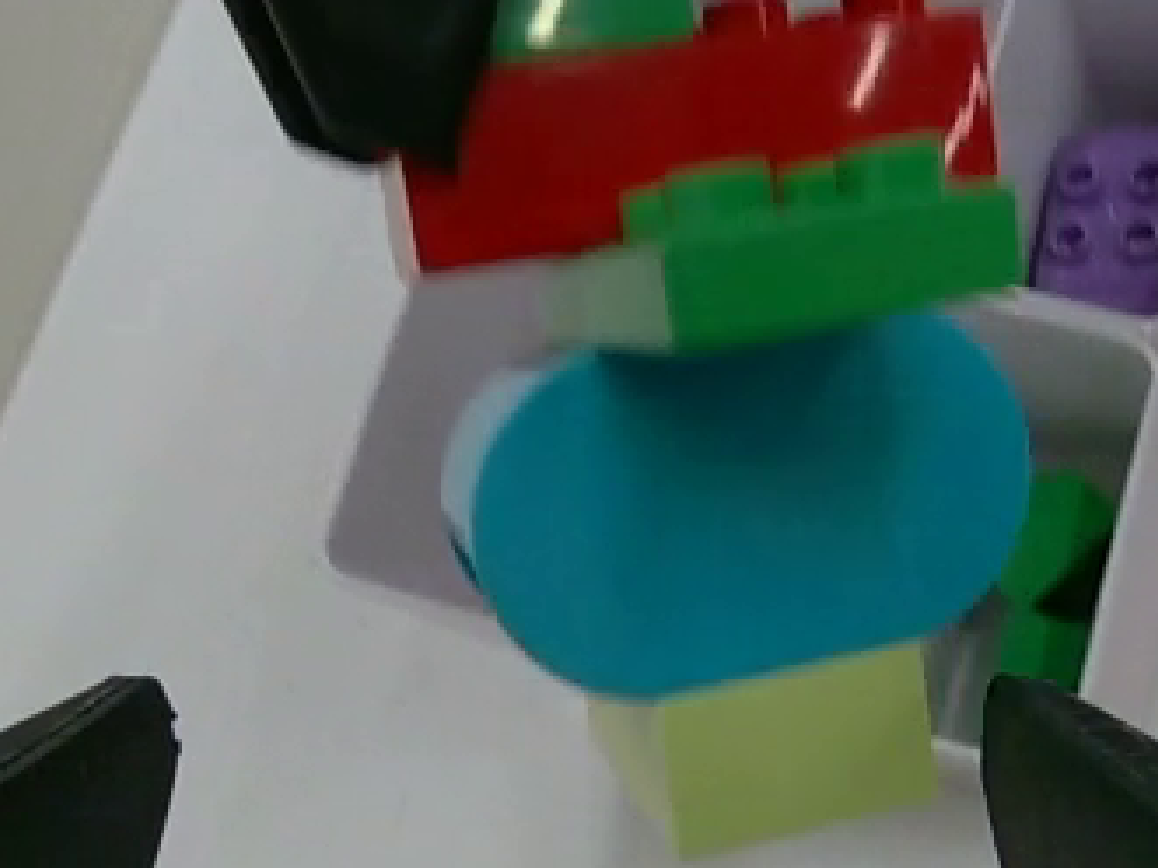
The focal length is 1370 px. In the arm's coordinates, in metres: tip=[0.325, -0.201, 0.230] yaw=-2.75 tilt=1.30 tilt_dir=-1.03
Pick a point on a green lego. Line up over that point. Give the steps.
Green lego: pixel (736, 260)
Where the gripper would land: (565, 707)
Offset right in the picture ≈ 0.038 m
Offset up in the picture ≈ 0.023 m
Picture right, in the arm's axes = (cos(yaw), sin(yaw)) = (cos(-2.75), sin(-2.75)) = (-0.924, -0.382)
Picture up, in the arm's axes = (-sin(yaw), cos(yaw)) = (0.382, -0.924)
Move = offset right × picture right + offset up × picture up = 0.038 × (-0.924, -0.382) + 0.023 × (0.382, -0.924) = (-0.026, -0.036) m
New position = tip + move = (0.325, -0.201) + (-0.026, -0.036) = (0.299, -0.237) m
Distance to move = √((-0.026)² + (-0.036)²) = 0.044 m
Lined up already (within 0.02 m)? 0.044 ≥ 0.02, so no
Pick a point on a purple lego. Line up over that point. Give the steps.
Purple lego: pixel (1124, 187)
Where the gripper would land: (565, 707)
Offset right in the picture ≈ 0.052 m
Offset up in the picture ≈ 0.162 m
Picture right, in the arm's axes = (cos(yaw), sin(yaw)) = (cos(-2.75), sin(-2.75)) = (-0.924, -0.382)
Picture up, in the arm's axes = (-sin(yaw), cos(yaw)) = (0.382, -0.924)
Move = offset right × picture right + offset up × picture up = 0.052 × (-0.924, -0.382) + 0.162 × (0.382, -0.924) = (0.014, -0.170) m
New position = tip + move = (0.325, -0.201) + (0.014, -0.170) = (0.339, -0.371) m
Distance to move = √(0.014² + (-0.170)²) = 0.171 m
Lined up already (within 0.02 m)? 0.171 ≥ 0.02, so no
